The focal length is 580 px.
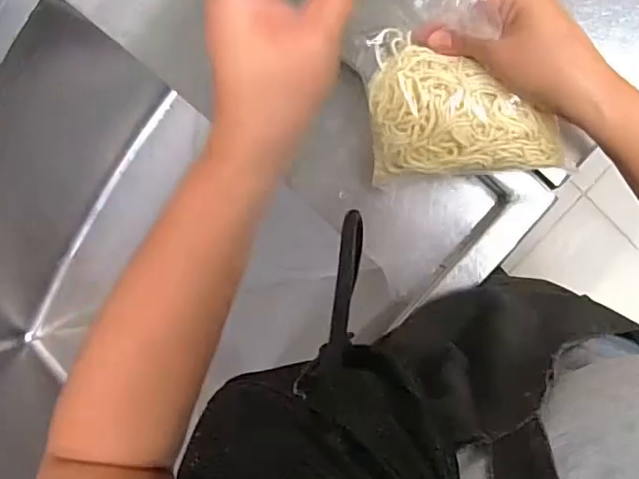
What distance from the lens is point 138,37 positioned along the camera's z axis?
1.679ft

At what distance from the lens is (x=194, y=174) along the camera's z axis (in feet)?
0.913

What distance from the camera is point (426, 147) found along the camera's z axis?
14.35 inches

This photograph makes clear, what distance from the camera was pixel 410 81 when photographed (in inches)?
13.95

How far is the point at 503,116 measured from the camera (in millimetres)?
345

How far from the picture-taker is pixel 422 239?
1.422 ft

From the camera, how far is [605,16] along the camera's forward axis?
0.377 meters
